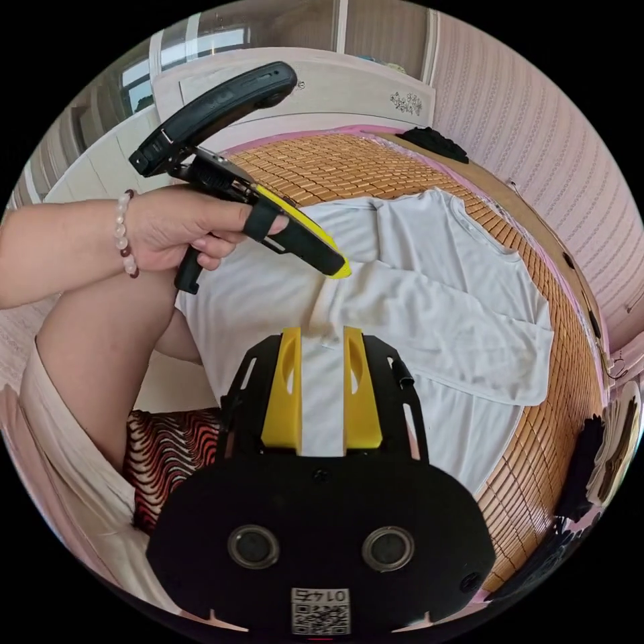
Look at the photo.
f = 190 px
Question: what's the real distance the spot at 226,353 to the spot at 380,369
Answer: 20.7 centimetres

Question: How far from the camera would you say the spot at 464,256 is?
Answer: 31.1 centimetres

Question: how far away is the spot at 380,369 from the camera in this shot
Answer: 8.5 centimetres

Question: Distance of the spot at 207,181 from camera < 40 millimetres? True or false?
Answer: false

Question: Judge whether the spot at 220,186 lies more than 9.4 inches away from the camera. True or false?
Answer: false

